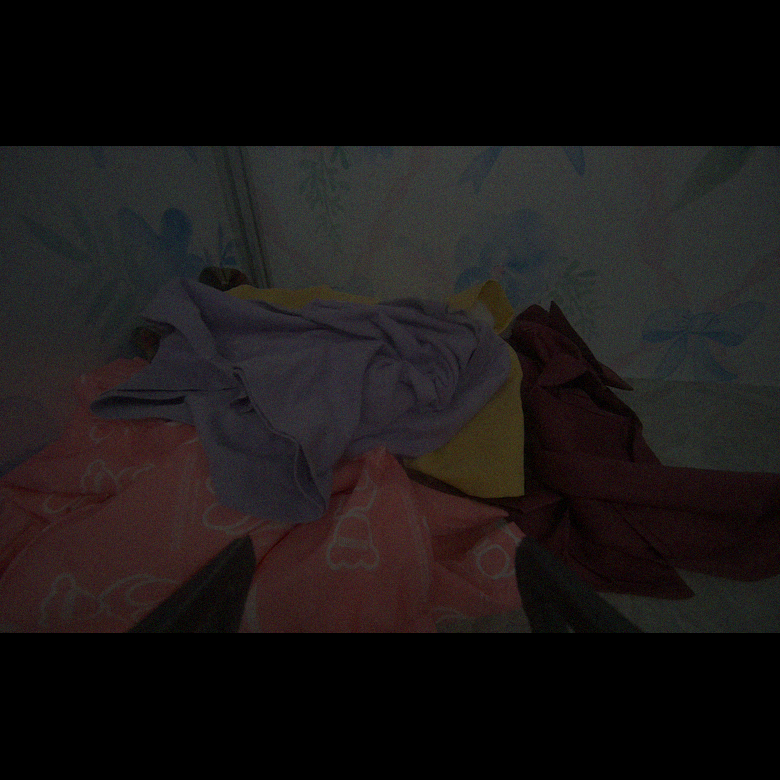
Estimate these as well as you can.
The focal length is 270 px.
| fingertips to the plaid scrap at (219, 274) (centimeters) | 19 to the left / 6 up / 28 forward |
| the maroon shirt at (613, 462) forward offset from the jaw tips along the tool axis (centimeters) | 9 |
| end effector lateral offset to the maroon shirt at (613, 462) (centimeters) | 17 to the right |
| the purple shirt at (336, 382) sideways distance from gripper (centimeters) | 4 to the left |
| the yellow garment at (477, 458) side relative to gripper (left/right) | right |
